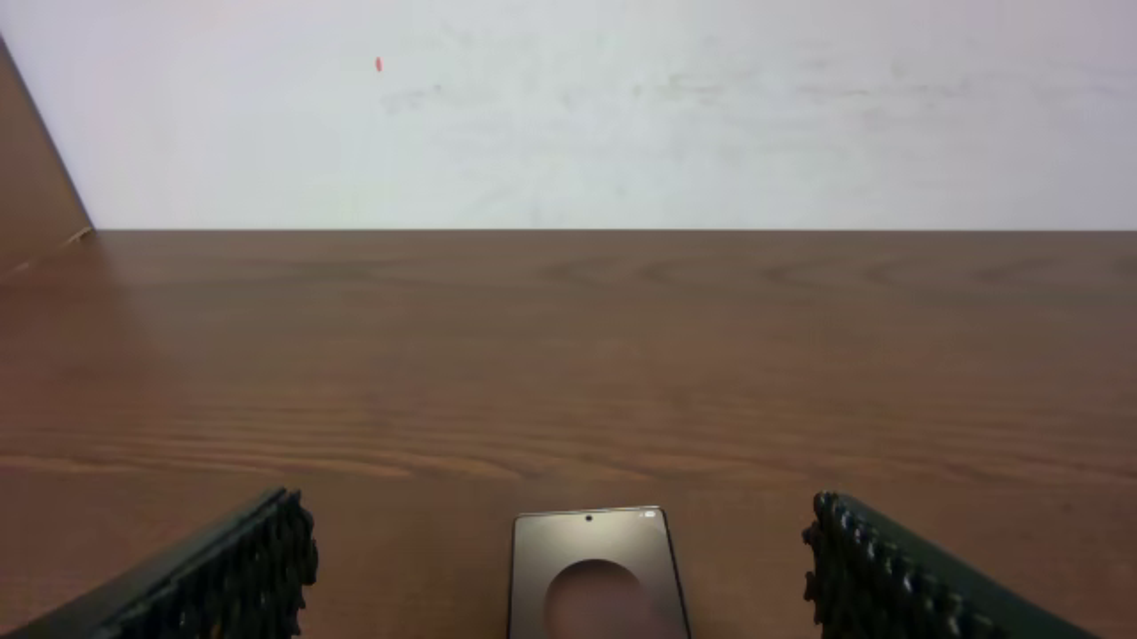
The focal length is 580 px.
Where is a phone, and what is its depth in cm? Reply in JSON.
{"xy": [594, 574], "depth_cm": 26.8}
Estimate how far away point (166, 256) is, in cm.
58.1
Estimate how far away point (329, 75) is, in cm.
56.4
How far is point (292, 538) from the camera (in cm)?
8.9
